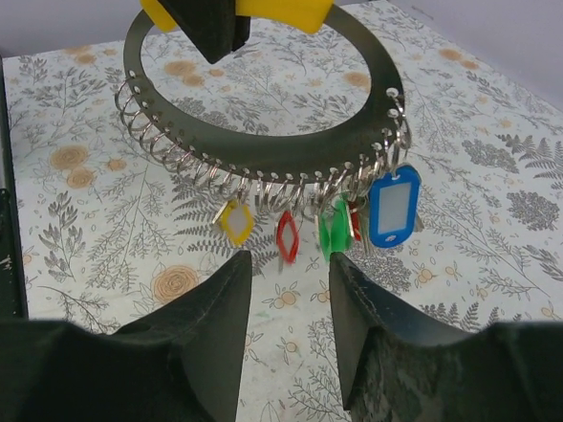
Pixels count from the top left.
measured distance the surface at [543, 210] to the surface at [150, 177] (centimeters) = 43.6
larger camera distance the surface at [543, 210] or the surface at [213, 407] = surface at [543, 210]
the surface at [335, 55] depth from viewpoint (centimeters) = 60.7
